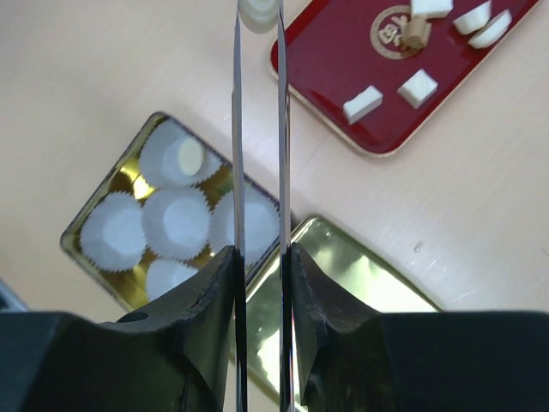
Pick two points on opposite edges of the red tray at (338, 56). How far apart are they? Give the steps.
Physical size: about 17.1 cm
Edges: (288, 78), (465, 78)
Size in pixels = 465 - 288 = 177 px
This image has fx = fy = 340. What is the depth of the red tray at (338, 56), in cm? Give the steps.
Distance from the camera = focal length * physical size / size in pixels = 340 * 17.1 / 177 = 32.8 cm
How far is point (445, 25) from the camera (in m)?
0.331
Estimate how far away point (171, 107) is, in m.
0.377
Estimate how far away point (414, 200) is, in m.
0.333
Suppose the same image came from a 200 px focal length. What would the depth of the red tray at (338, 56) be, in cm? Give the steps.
Distance from the camera = focal length * physical size / size in pixels = 200 * 17.1 / 177 = 19.3 cm
